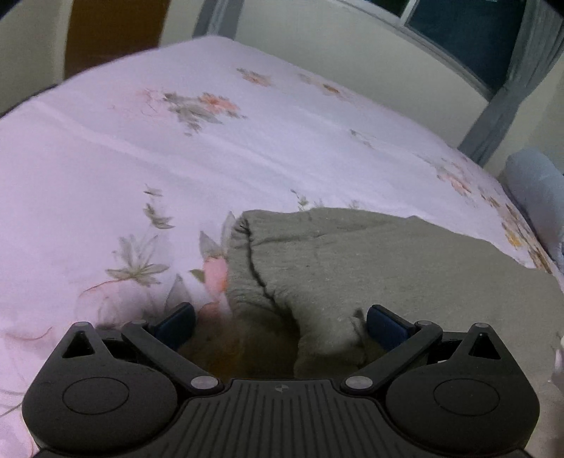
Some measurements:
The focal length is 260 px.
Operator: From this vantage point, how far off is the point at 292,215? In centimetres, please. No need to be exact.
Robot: Around 19 cm.
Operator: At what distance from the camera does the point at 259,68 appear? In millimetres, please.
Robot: Around 538 mm.
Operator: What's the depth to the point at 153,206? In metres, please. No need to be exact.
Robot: Around 0.16 m.
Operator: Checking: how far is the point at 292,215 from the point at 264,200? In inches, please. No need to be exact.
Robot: Around 1 in.
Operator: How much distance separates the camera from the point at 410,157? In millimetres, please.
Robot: Around 440 mm.
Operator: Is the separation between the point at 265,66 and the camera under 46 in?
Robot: Yep.
